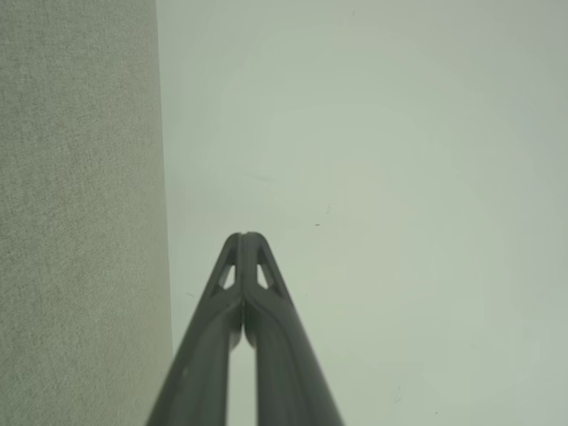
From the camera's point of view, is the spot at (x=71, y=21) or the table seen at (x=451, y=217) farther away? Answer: The table seen at (x=451, y=217).
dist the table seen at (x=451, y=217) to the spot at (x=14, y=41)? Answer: 66.8 cm.
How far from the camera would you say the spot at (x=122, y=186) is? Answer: 23.0 cm.
